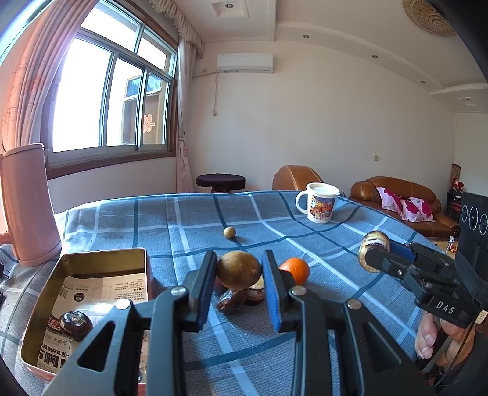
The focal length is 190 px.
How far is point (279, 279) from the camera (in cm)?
8.7
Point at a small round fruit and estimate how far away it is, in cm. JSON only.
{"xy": [238, 268], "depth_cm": 10.8}
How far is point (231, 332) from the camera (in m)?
0.17
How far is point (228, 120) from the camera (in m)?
2.41
